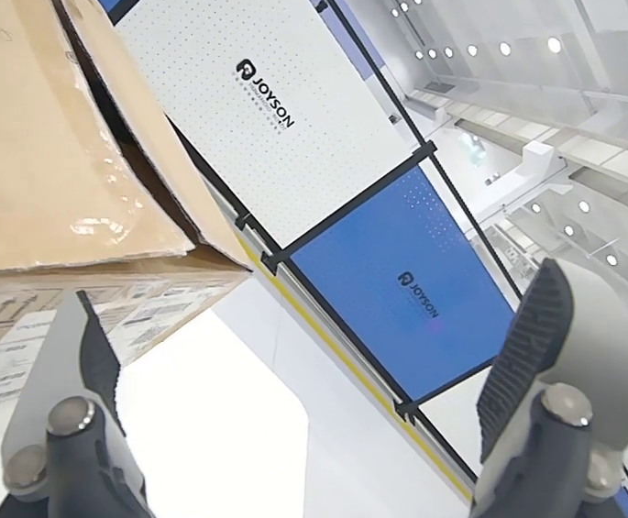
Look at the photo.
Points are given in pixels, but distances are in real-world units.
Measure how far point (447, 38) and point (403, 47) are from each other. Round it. 1.1 m.
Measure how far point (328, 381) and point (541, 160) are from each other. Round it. 6.9 m.
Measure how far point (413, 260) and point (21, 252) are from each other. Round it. 2.6 m.
